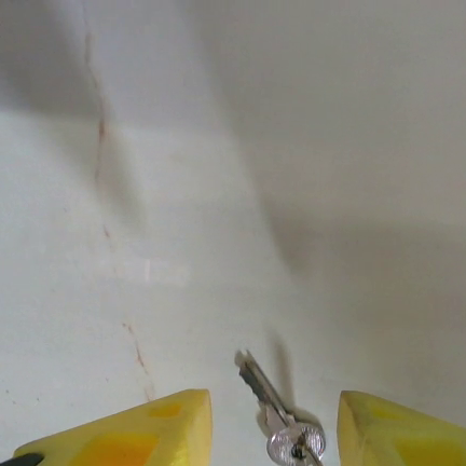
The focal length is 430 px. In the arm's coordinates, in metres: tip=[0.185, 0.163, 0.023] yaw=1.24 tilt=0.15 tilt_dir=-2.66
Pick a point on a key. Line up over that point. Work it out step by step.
Key: pixel (290, 440)
Spot straight below the gripper: (281, 373)
Error right in the picture ≈ 0.002 m
Error up in the picture ≈ -0.021 m
Picture right, in the arm's axes = (cos(yaw), sin(yaw)) = (cos(1.24), sin(1.24)) = (0.325, 0.946)
Picture up, in the arm's axes = (-sin(yaw), cos(yaw)) = (-0.946, 0.325)
Move = error right × picture right + error up × picture up = 0.002 × (0.325, 0.946) + (-0.021) × (-0.946, 0.325) = (0.021, -0.005) m
New position = tip + move = (0.185, 0.163) + (0.021, -0.005) = (0.206, 0.158) m
Length of the move = √(0.021² + (-0.005)²) = 0.022 m
Lined up already (within 0.02 m)? 0.022 ≥ 0.02, so no
